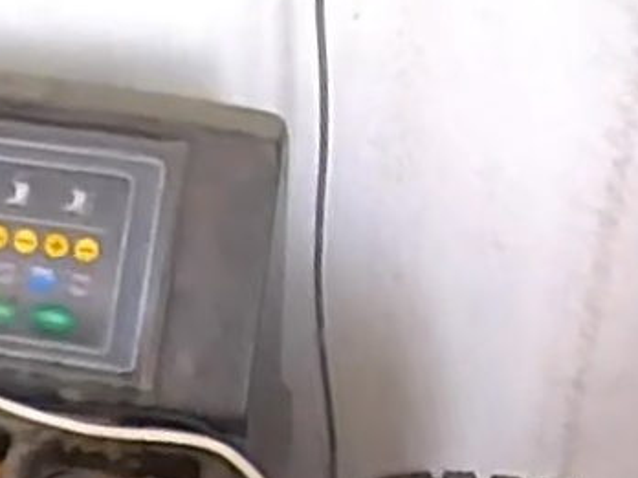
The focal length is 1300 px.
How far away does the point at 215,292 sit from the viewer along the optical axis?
921 millimetres

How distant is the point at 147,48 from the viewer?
42.56 inches

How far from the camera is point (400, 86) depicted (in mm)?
1054

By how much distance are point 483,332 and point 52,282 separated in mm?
453

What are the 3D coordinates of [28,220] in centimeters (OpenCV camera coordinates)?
(-21.0, -1.3, 93.4)

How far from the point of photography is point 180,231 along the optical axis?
0.927m

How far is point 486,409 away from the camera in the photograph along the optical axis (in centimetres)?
127.4

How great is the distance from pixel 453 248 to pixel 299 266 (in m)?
0.144

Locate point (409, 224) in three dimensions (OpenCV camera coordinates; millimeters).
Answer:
(80, -13, 1147)

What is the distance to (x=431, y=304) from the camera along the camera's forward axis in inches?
48.00

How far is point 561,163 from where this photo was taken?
108.6 cm

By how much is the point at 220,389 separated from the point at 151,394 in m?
0.050

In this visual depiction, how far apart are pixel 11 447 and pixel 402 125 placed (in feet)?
1.348

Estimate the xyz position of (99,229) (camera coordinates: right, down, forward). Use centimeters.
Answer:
(-15.8, -0.7, 93.2)

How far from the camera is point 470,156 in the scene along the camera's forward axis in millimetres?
1089

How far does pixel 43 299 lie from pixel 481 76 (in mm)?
391

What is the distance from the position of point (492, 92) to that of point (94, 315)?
369mm

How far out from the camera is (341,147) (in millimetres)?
1081
